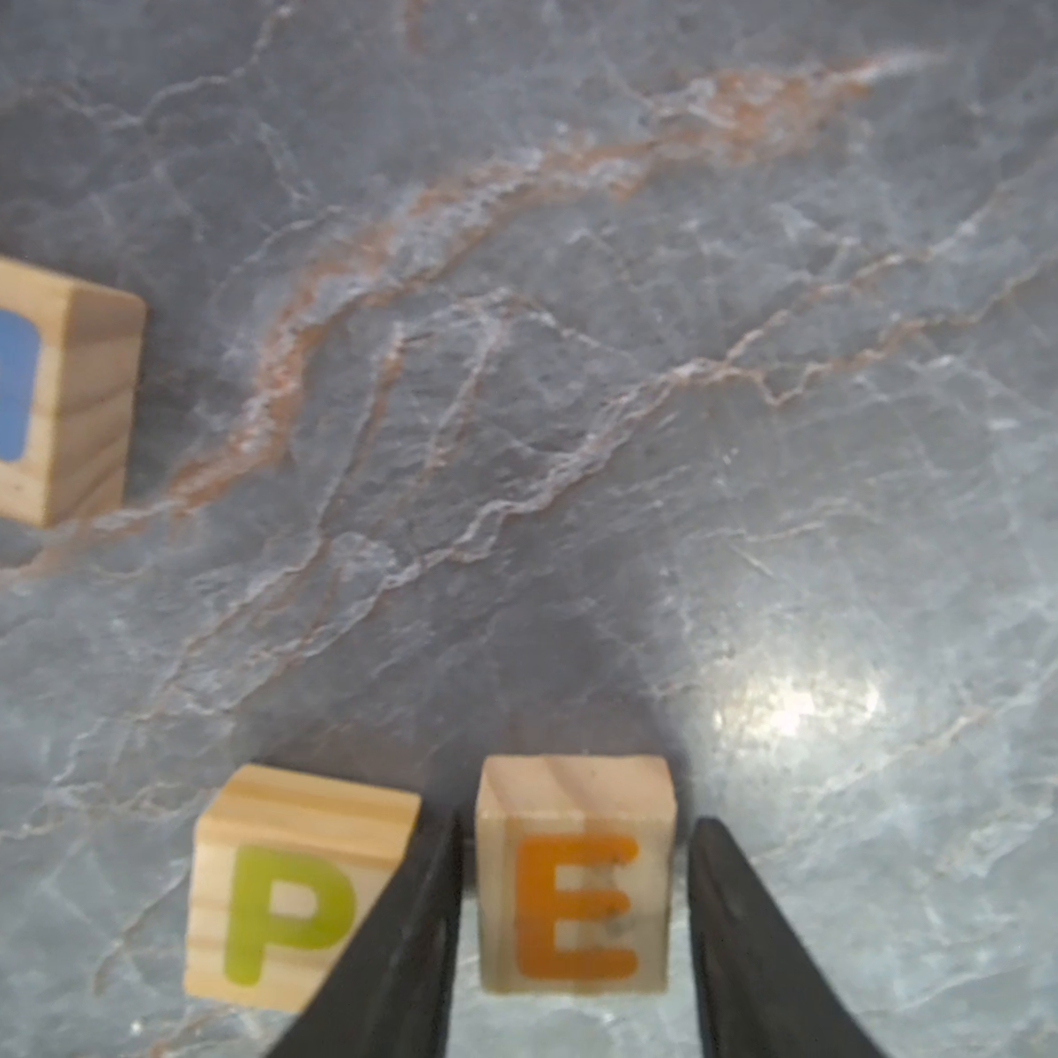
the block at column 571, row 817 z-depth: 8.7 cm
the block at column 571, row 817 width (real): 2.8 cm
